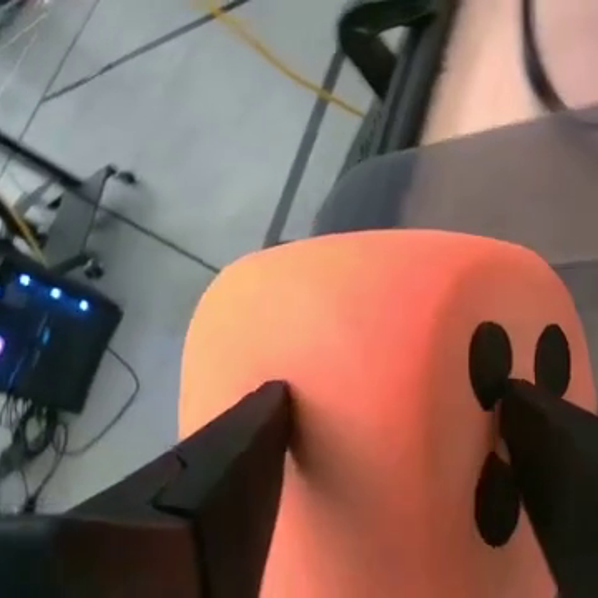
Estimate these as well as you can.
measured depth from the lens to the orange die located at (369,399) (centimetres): 9.0
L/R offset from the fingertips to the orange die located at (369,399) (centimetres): left by 0.5
